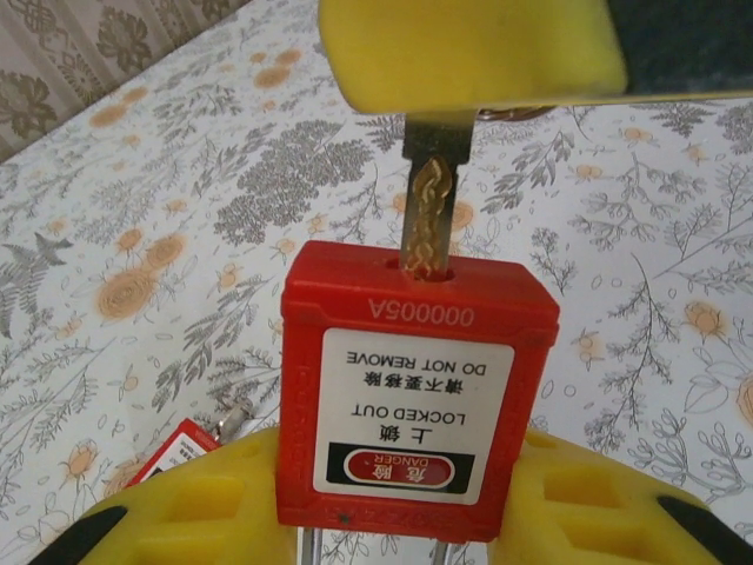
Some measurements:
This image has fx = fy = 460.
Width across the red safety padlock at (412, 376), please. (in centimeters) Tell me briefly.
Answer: Measured across, the red safety padlock at (412, 376) comes to 3.6 centimeters.
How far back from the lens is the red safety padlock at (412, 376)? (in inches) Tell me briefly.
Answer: The range from the camera to the red safety padlock at (412, 376) is 2.5 inches.
